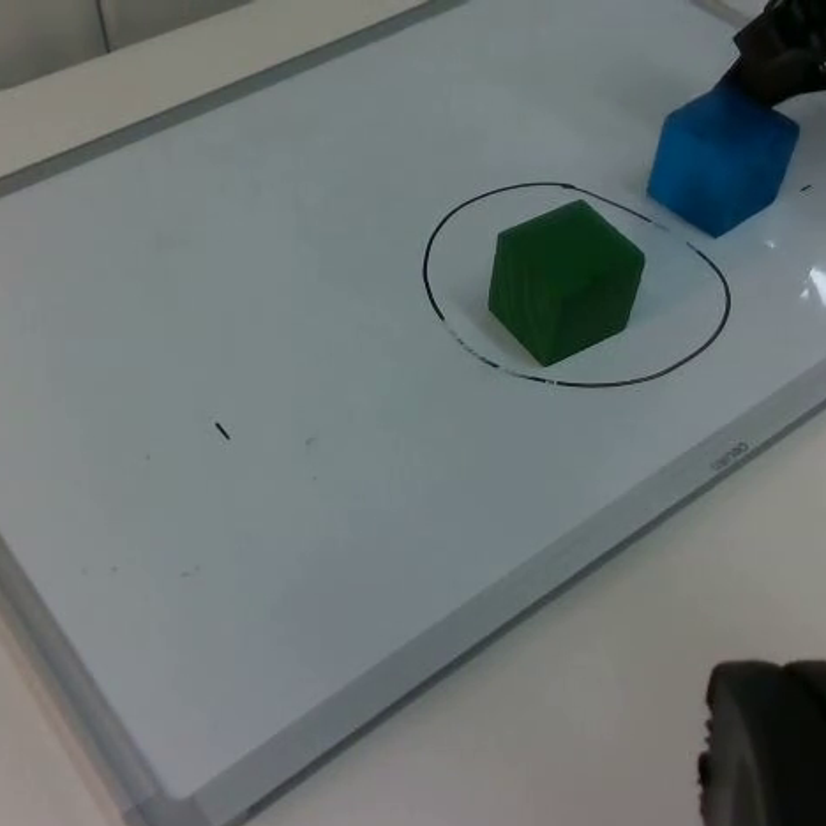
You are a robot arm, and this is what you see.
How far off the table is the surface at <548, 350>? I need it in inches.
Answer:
Its height is 0.6in.
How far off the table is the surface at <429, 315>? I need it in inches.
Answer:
It's 0.0in up.
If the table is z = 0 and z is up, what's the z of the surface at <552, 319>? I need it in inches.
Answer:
Its height is 1.4in.
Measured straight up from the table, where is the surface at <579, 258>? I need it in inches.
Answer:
Its height is 2.2in.
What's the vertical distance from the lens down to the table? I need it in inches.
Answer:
It's 14.9in up.
